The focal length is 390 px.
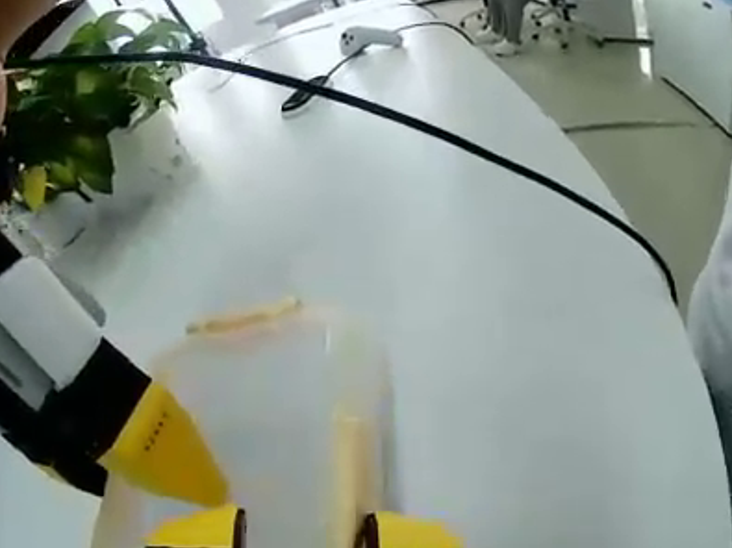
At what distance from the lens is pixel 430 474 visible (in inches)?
6.70

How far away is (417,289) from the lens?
251mm

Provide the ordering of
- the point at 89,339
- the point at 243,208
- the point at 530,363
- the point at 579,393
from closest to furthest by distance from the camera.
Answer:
the point at 89,339 < the point at 579,393 < the point at 530,363 < the point at 243,208

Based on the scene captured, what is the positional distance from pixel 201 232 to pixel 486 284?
30.4 centimetres

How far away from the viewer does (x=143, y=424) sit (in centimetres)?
8.6

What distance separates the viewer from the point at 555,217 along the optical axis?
25.7 cm

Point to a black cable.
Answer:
(462,141)

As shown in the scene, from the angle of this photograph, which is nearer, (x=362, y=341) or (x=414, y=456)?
(x=414, y=456)

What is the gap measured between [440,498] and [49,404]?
0.542ft

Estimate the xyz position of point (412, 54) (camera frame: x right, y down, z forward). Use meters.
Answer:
(0.090, -0.374, 0.590)

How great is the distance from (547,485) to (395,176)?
27.5cm

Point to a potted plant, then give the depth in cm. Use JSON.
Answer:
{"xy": [89, 97], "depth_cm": 37.9}

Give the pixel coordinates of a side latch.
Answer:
(351,467)

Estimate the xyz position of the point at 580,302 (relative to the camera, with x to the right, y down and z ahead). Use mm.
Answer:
(128, 12, 208)

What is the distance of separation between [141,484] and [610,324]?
23.3 centimetres

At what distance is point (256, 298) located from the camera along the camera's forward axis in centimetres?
29.5

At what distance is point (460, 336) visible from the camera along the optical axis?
0.718 ft

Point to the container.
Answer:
(277, 410)

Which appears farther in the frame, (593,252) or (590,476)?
(593,252)

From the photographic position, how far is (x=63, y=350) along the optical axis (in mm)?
75

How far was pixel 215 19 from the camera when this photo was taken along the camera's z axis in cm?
309.9
